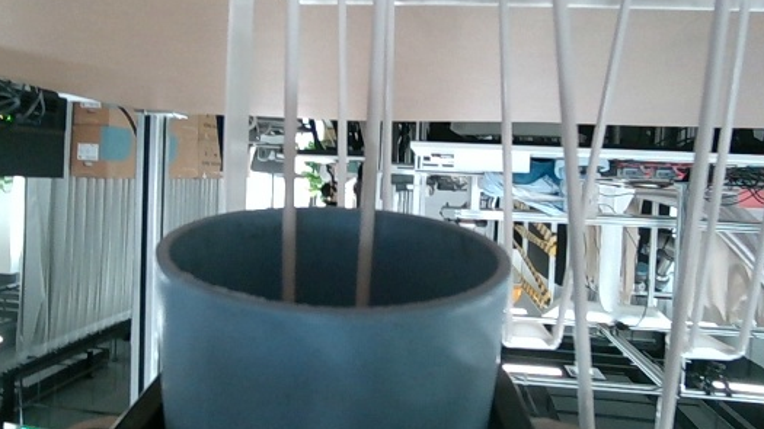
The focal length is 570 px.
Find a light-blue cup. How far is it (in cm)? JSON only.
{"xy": [326, 412], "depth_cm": 8.8}
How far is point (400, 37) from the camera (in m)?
0.360
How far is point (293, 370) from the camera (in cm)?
8.7
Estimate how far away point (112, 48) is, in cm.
42.6
